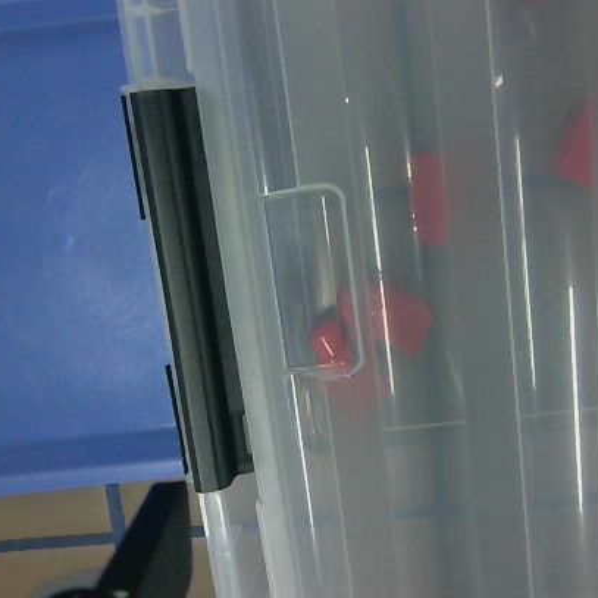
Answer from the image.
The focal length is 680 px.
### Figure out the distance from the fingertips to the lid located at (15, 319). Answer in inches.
15.0 inches

